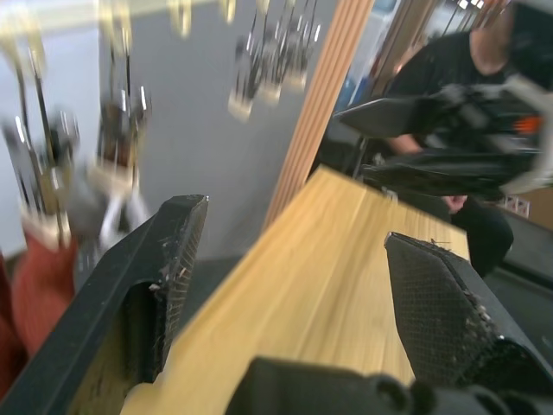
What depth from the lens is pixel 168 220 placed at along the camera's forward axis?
2.98 inches

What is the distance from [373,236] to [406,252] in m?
0.436

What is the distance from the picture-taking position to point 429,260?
0.082 m

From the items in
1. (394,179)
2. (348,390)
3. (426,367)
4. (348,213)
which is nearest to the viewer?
(348,390)

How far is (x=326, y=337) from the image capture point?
34.7 centimetres

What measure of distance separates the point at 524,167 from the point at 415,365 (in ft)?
0.473

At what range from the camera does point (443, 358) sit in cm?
6.9

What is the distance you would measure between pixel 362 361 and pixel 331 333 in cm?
4.0

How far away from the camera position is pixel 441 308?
0.236 feet

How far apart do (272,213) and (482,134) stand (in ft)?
1.530

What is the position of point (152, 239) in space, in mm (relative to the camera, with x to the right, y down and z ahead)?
(-25, 6, 69)

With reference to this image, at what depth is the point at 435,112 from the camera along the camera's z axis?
0.691 feet

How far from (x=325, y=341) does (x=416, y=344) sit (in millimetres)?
282

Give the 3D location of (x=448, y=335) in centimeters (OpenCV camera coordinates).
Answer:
(3.5, 2.6, 6.9)

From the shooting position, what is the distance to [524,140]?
0.575 ft

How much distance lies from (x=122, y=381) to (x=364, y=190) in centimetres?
60.1

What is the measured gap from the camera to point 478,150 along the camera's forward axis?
0.182m

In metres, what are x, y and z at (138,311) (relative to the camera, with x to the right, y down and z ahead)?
(-0.024, 0.018, 0.060)

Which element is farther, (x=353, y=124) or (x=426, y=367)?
(x=353, y=124)

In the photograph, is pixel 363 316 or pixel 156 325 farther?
pixel 363 316

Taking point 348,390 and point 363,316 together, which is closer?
point 348,390

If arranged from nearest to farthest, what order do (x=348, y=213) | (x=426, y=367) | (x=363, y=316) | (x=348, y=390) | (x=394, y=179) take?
(x=348, y=390), (x=426, y=367), (x=394, y=179), (x=363, y=316), (x=348, y=213)

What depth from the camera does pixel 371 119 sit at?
208mm
